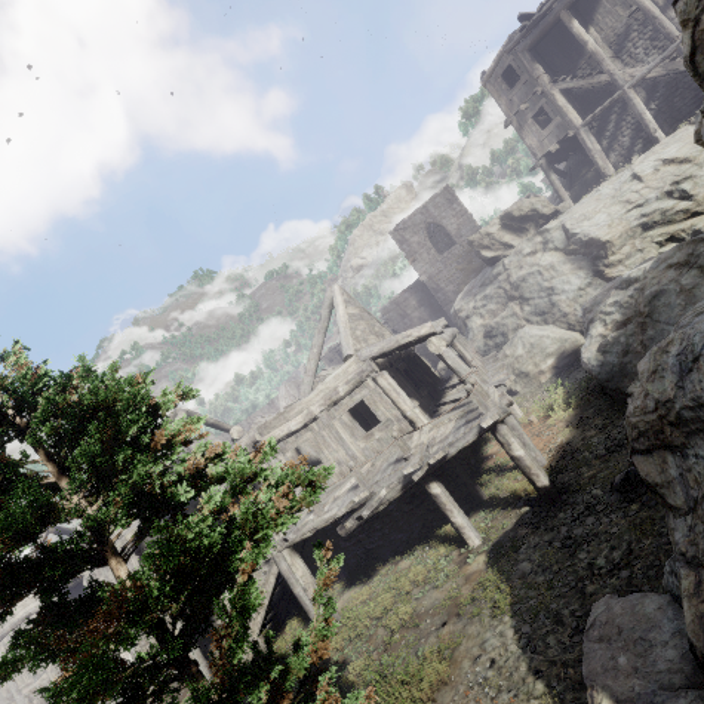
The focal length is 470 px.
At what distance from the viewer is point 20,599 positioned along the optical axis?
190 inches

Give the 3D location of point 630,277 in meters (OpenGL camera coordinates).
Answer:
(7.66, 2.01, -13.46)

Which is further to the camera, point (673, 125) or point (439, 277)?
point (439, 277)

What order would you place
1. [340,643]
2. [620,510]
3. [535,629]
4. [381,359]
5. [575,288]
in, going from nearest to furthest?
[535,629] → [620,510] → [340,643] → [381,359] → [575,288]

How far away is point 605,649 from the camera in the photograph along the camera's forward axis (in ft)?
19.0

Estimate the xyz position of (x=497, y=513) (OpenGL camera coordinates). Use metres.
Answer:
(3.75, -4.22, -12.38)

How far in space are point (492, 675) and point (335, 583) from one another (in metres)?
8.13

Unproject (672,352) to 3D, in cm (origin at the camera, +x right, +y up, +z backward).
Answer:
(427, -1, -653)

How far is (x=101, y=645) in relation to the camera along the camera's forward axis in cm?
385

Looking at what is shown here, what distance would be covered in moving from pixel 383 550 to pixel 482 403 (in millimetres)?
6345

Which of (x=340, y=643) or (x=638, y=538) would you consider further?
(x=340, y=643)

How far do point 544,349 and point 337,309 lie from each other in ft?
30.8

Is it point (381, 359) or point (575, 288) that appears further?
point (575, 288)

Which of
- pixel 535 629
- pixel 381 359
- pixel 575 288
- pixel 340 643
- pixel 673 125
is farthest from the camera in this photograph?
pixel 673 125

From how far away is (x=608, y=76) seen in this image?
2287cm

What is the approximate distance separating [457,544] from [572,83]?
22.9 metres

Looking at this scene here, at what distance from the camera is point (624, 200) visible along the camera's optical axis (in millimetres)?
20002

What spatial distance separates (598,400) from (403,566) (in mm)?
7776

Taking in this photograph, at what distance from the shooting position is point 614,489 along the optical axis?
9876mm

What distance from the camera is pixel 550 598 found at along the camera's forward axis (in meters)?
8.11

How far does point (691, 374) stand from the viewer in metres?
5.98

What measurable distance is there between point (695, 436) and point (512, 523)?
6642 mm

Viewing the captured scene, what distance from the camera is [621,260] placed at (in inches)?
751
